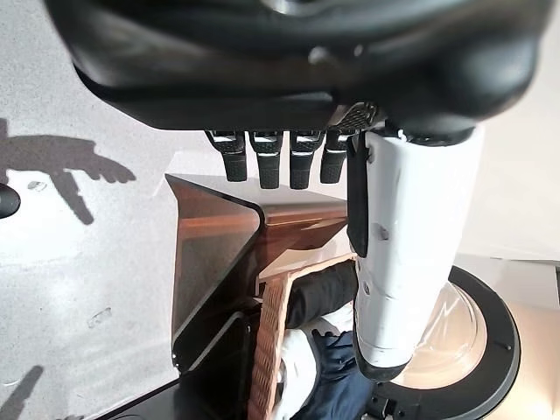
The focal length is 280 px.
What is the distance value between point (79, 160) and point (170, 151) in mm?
174

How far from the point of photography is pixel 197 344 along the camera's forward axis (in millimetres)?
591

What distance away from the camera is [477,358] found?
56.4 cm

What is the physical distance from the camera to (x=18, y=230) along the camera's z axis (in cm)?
44.6

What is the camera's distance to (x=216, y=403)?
1.726 feet

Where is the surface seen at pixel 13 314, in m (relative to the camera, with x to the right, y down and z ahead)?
(-0.435, 0.168, 0.444)

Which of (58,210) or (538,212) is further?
(538,212)

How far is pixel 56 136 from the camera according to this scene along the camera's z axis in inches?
18.76

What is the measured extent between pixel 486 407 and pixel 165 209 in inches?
28.14

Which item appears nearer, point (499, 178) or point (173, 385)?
point (173, 385)

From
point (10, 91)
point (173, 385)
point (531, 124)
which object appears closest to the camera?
point (10, 91)

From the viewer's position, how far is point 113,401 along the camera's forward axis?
556 mm

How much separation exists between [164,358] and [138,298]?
0.16m

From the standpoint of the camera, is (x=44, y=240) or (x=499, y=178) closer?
(x=44, y=240)

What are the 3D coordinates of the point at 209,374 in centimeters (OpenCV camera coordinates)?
(-15.7, 32.5, 55.6)

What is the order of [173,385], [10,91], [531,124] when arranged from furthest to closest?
[531,124] > [173,385] > [10,91]

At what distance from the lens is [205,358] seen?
56.3 cm

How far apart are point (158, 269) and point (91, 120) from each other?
1.052 feet

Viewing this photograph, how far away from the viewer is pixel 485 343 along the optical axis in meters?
0.58

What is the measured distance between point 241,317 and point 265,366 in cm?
8.4

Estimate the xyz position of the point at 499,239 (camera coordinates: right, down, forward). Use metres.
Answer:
(0.990, 0.151, 1.350)

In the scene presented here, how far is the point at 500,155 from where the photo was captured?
4.205 feet

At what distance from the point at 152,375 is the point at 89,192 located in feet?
1.34
